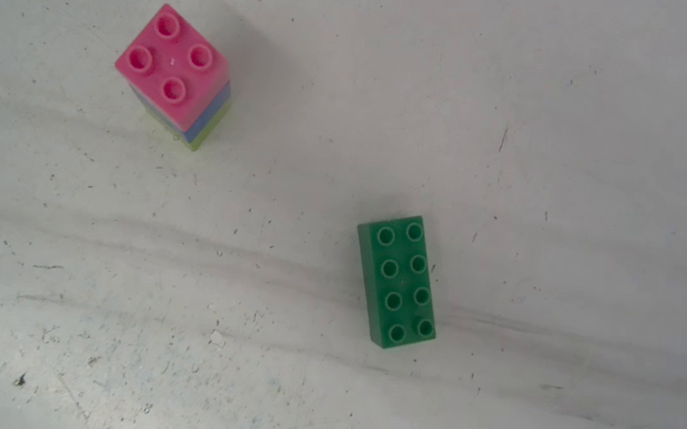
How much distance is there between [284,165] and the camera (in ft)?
0.779

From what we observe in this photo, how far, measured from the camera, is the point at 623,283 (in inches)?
11.30

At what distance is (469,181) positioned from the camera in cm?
26.4

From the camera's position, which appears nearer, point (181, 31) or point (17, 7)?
point (181, 31)

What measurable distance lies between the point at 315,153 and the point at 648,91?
0.228 metres

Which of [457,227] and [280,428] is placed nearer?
[280,428]

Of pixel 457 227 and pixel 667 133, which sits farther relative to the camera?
pixel 667 133

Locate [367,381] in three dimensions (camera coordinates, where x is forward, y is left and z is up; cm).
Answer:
(24.1, -1.3, -9.0)

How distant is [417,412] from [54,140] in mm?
238

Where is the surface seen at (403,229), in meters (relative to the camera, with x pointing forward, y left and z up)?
(0.231, -0.031, -0.008)

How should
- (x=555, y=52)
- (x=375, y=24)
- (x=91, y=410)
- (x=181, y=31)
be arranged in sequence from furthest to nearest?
(x=555, y=52)
(x=375, y=24)
(x=91, y=410)
(x=181, y=31)

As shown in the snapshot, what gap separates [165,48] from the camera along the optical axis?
0.171 meters

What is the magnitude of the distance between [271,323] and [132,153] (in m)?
0.110

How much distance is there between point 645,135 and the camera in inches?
11.70

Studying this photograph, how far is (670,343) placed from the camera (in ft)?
0.963

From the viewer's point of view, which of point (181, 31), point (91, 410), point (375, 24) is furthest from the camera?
point (375, 24)

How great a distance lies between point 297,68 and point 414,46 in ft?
0.233

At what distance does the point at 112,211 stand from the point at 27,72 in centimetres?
7.4

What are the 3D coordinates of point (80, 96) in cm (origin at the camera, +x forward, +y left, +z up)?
(21.4, 13.3, 5.5)

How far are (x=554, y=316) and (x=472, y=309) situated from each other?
0.057 metres

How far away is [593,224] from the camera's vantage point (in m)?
0.284

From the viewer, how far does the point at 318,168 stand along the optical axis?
242mm

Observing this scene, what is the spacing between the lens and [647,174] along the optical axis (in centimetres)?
29.6
